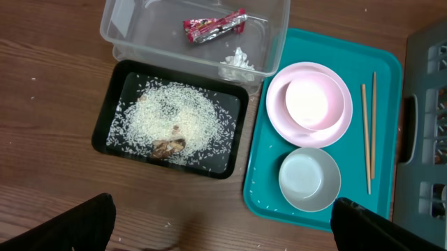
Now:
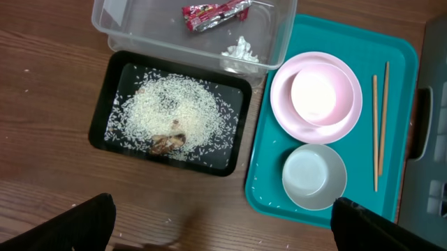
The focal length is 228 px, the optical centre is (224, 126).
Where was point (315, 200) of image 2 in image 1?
[312, 202]
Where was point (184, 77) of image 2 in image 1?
[184, 85]
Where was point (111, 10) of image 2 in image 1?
[117, 22]
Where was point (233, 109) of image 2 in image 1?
[231, 115]
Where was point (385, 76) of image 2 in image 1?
[372, 85]
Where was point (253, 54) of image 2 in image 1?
[249, 64]
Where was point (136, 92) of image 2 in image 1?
[138, 99]
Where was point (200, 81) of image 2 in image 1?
[200, 89]
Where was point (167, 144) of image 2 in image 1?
[168, 148]
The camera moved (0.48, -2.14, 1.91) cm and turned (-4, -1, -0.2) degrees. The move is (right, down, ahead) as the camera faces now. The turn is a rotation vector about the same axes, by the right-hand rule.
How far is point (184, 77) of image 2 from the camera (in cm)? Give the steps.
Match in image 1: (184, 85)
Lens distortion: small
Without the rotation = (184, 85) rotated by (4, 1, 0.2) degrees = (188, 68)
Parallax in y = 68 − 77 = -9 px, too small to triangulate
Depth ≈ 45.5 cm
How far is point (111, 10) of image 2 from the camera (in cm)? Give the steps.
Match in image 1: (117, 22)
Lens distortion: small
Without the rotation = (117, 22) rotated by (4, 1, 0.2) degrees = (119, 3)
Parallax in x = 119 − 111 = 8 px, too small to triangulate
Depth ≈ 39.1 cm
